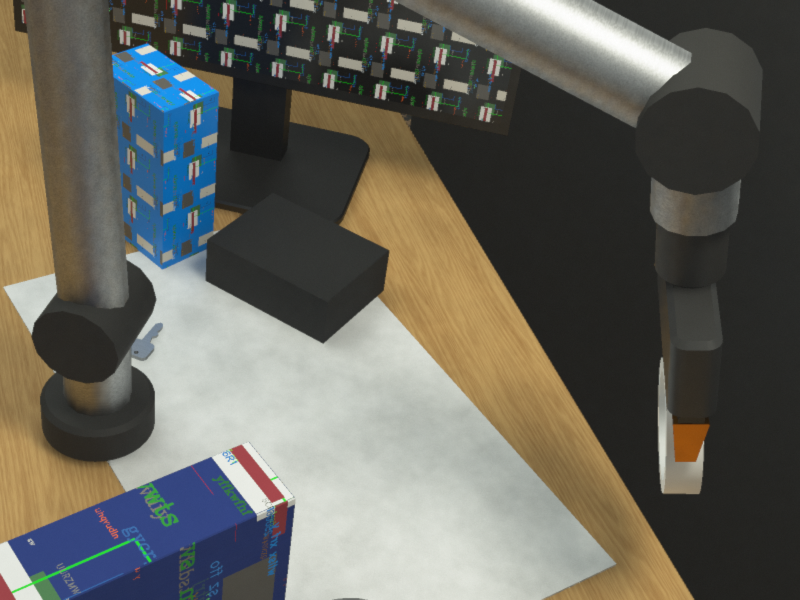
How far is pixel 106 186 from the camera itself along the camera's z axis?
88.0cm

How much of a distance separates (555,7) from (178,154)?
50.8 cm

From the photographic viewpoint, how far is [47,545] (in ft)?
2.498

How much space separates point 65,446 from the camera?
1003mm

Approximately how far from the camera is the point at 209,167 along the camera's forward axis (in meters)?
1.175

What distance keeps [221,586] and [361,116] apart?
746 millimetres

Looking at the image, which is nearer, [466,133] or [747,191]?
[747,191]

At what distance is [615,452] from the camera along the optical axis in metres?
1.732

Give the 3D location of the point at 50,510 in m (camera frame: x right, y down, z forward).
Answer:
(-0.261, 0.157, 0.974)

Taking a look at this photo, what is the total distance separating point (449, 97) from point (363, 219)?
0.152 metres

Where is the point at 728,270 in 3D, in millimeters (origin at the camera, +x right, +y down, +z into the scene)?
(361, -32, 1431)

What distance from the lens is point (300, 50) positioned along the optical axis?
4.104 ft

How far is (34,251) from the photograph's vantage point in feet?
3.952

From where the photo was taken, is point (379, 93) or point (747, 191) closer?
point (379, 93)

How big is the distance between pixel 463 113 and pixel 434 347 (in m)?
0.241

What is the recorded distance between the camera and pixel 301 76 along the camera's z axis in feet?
4.161

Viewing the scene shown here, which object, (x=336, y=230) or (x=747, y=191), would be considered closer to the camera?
(x=336, y=230)

